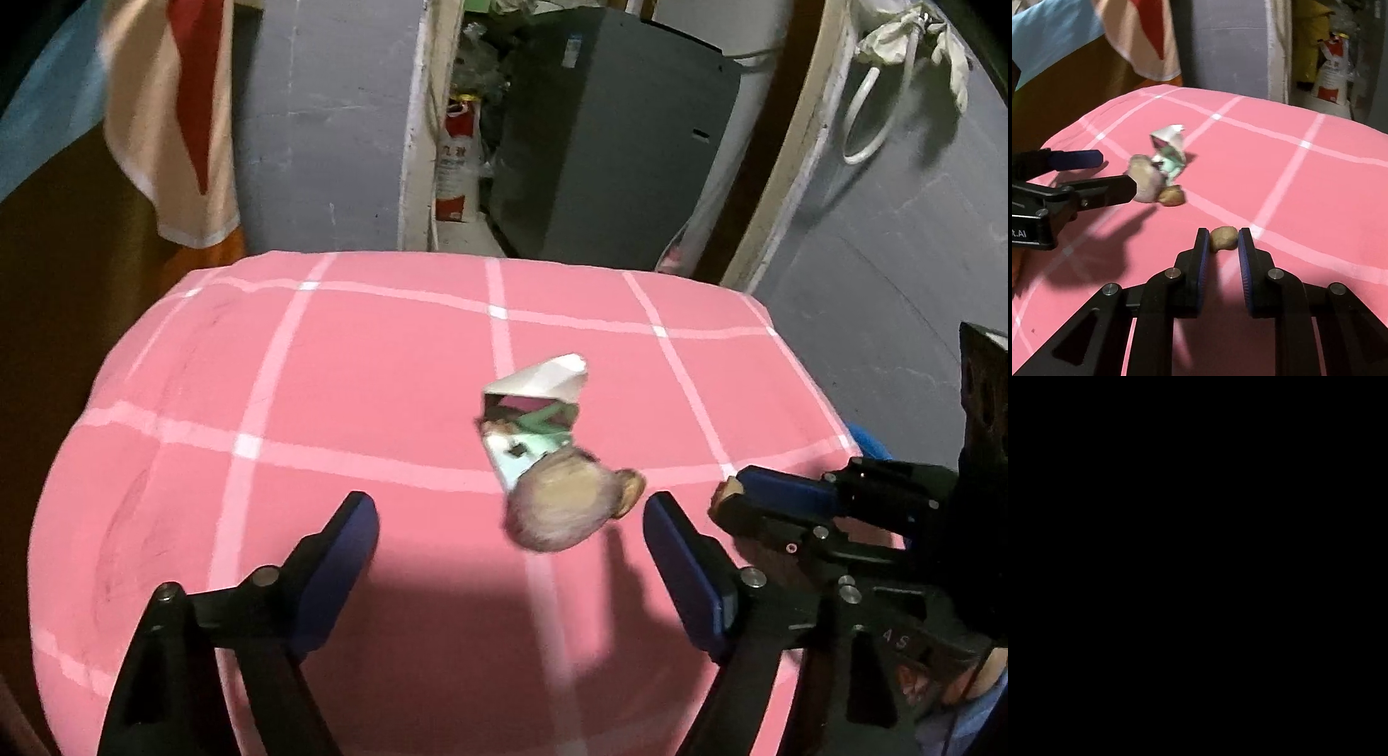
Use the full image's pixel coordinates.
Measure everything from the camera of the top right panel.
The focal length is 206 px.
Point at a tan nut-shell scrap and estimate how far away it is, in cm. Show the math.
Pixel: (1223, 237)
Edges: (1223, 226), (1225, 250)
Size in the image = √((1225 − 1223)² + (250 − 226)²) = 24 px
Physical size ≈ 1.5 cm
Distance from the camera = focal length × physical size ÷ size in the image = 206 × 1.5 ÷ 24 = 12.9 cm
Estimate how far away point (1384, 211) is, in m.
0.110
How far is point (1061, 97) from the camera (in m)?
0.248
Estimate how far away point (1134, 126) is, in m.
0.228
